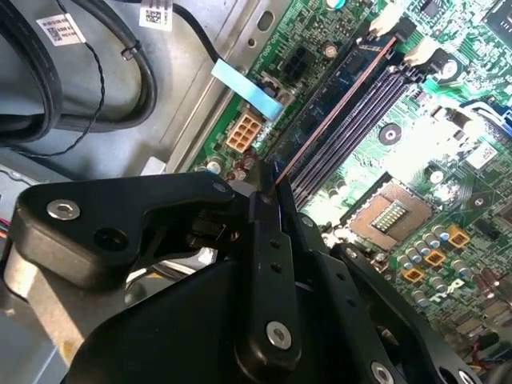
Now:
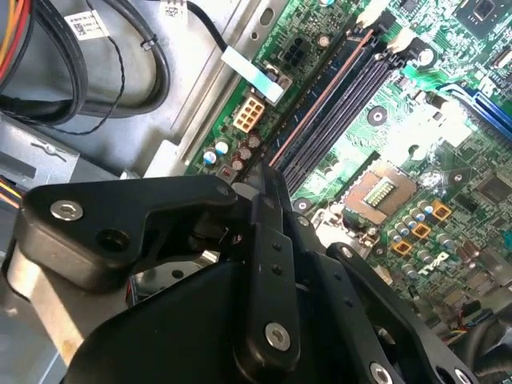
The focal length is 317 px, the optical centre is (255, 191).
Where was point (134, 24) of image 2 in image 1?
[113, 30]
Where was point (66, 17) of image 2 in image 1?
[37, 20]
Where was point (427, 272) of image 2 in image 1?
[439, 299]
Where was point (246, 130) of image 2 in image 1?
[241, 150]
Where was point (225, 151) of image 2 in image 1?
[217, 172]
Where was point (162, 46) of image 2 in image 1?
[148, 53]
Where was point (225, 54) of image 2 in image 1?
[216, 67]
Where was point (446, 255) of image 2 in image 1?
[461, 282]
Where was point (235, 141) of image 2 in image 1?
[229, 159]
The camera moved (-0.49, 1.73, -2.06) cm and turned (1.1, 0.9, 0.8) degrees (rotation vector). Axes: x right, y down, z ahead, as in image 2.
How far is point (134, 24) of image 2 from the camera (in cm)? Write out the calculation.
Match in image 1: (113, 30)
Lens distortion: small
Corrected for the turn = (113, 30) rotated by (-1.1, -0.9, -0.8) degrees = (106, 38)
Parallax in x = 106 - 134 = -28 px
Pixels from centre = 106 - 255 = -149 px
Depth = (focal length · move right - pixels from centre · move ahead) / parallax = (317 · (-0.49) - (-149) · (-2.06)) / (-28) = (-155.33 - 306.94) / (-28) = -462.27 / (-28) = 16.5 cm
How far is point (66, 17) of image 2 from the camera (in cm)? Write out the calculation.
Match in image 1: (37, 20)
Lens distortion: small
Corrected for the turn = (37, 20) rotated by (-1.1, -0.9, -0.8) degrees = (29, 29)
Parallax in x = 29 - 66 = -37 px
Pixels from centre = 29 - 255 = -226 px
Depth = (focal length · move right - pixels from centre · move ahead) / parallax = (317 · (-0.49) - (-226) · (-2.06)) / (-37) = (-155.33 - 465.56) / (-37) = -620.89 / (-37) = 16.8 cm
